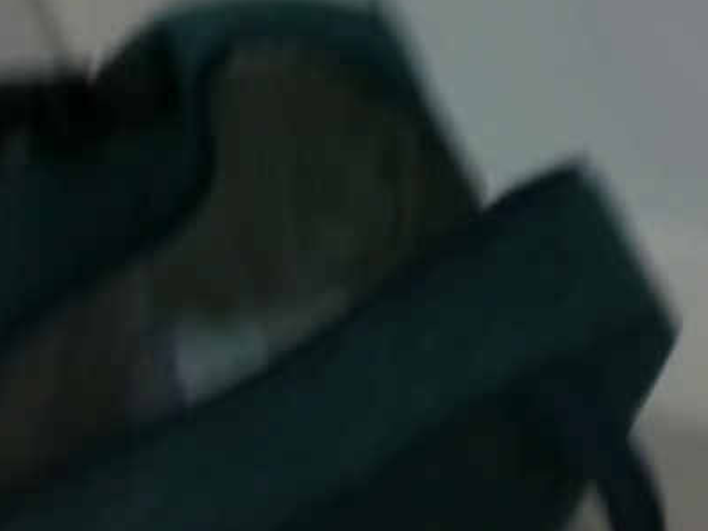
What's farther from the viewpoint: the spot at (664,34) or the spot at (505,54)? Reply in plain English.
That would be the spot at (505,54).
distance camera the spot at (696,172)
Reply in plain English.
I'd say 54.3 centimetres.
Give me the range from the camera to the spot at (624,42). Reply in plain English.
Somewhere near 53.5 centimetres.
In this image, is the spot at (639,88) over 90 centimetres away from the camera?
no
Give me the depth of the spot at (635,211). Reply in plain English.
Around 58.2 centimetres.
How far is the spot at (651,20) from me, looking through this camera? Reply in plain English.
About 51.3 centimetres from the camera.
